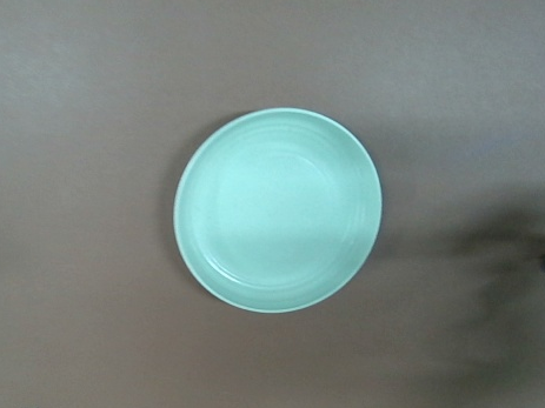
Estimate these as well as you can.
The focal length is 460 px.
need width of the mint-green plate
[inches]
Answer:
7.8 inches
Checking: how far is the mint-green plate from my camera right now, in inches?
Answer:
17.8 inches
